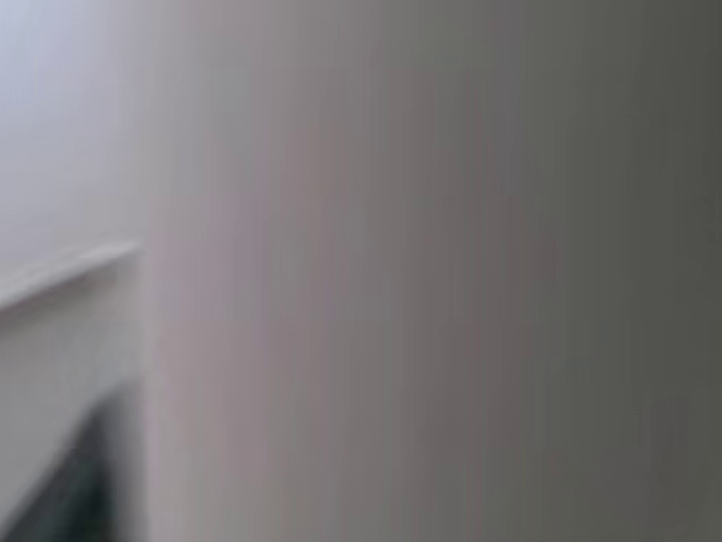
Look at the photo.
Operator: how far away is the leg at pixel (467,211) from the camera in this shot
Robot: I'd say 9.8 cm.
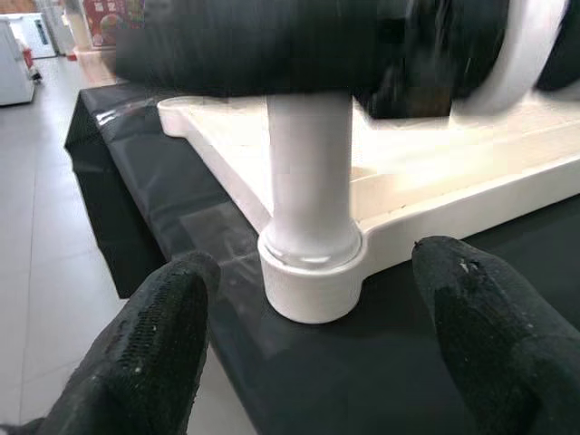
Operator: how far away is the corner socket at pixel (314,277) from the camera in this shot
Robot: I'd say 18.8 cm.
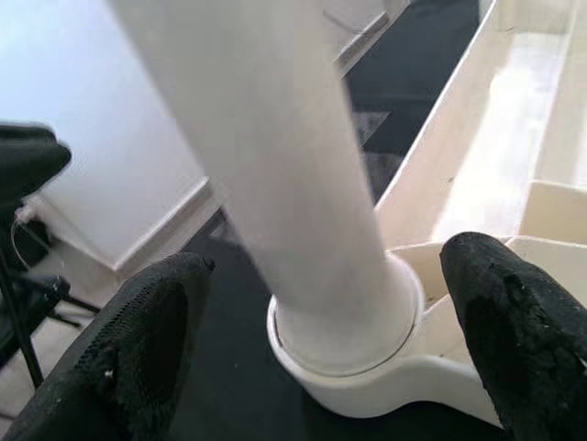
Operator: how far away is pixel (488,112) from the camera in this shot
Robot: I'd say 33.7 cm.
